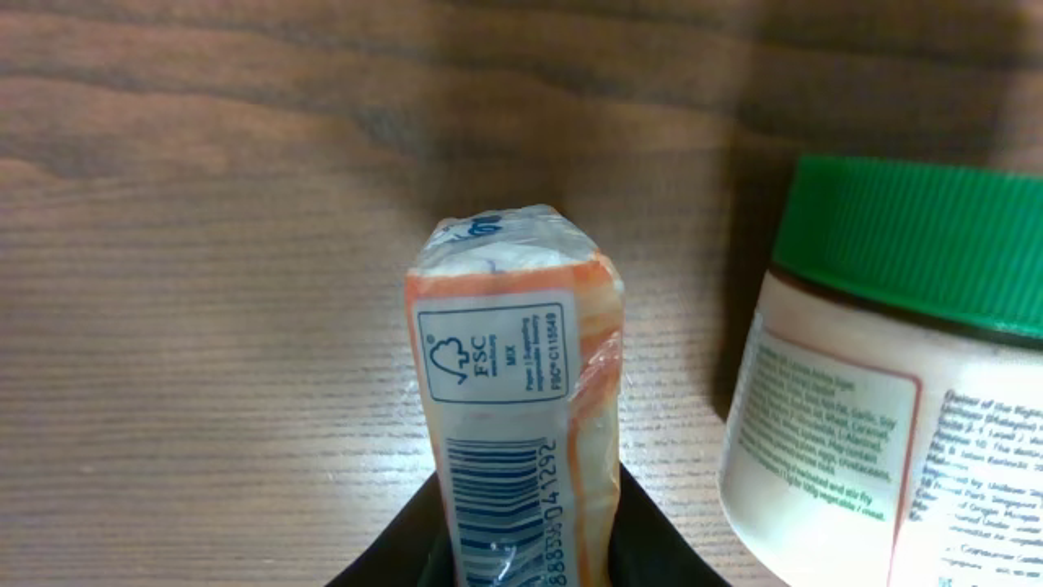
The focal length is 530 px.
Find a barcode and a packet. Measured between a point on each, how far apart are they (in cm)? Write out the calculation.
Barcode: pixel (494, 467), depth ≈ 5.9 cm
Packet: pixel (512, 279), depth ≈ 5.5 cm
Offset across the image ≈ 2.1 cm
Depth offset = 5.9 − 5.5 = 0.4 cm
Distance = √(offset across the image² + depth offset²) = √(2.1² + 0.4²) = 2.1 cm
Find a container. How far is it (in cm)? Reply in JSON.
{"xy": [882, 478], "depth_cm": 8.8}
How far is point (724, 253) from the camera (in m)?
0.137
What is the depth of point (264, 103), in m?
0.125
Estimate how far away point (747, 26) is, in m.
0.122
